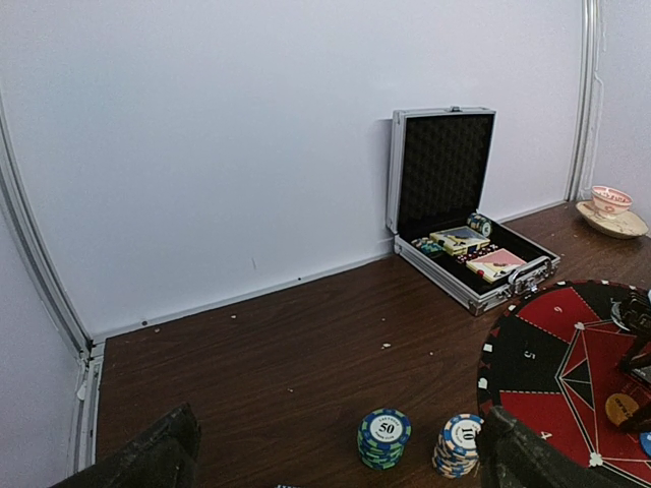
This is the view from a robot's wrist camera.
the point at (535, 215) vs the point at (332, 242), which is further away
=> the point at (535, 215)
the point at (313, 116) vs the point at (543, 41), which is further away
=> the point at (543, 41)
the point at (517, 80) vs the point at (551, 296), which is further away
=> the point at (517, 80)
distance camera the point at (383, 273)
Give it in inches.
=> 21.1 inches
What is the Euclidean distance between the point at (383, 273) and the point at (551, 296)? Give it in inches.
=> 10.6 inches
